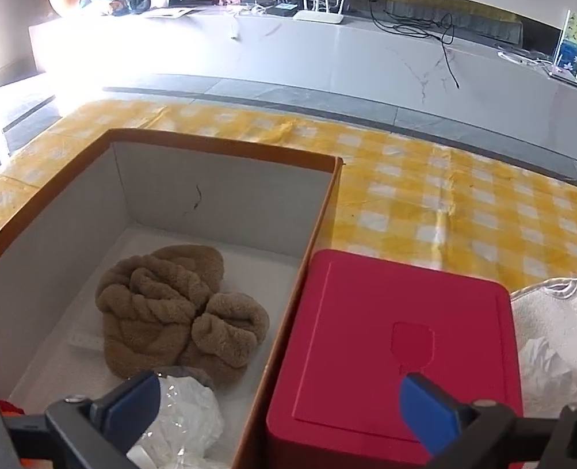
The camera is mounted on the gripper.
Which of these is closer to the viewer: the point at column 323, row 63 or the point at column 374, row 357?
A) the point at column 374, row 357
B) the point at column 323, row 63
A)
Estimate how far from the lens the point at column 432, row 15 is.
A) 1.6m
B) 6.1m
C) 3.1m
A)
Along the viewing direction, how far away is the point at column 500, row 117?
A) 1.0m
B) 1.5m
B)
Say the depth of the point at column 51, row 117.
A) 1.6m
B) 0.8m
A)
Distance of the point at column 572, row 22 from the lens?
A) 2.0m
B) 1.3m
C) 0.6m
D) 0.9m
B)
For the log: distance between the point at column 51, row 117 and the point at column 374, row 357?
A) 2.7m
B) 5.7m
C) 3.9m
D) 1.8m
D)
How far back from the lens is the point at column 396, row 91?
A) 1.6m
B) 2.3m
A)
How long would a straight line from the point at column 396, row 91 to the point at column 323, row 63 be?
A) 0.3m
B) 0.1m
A)
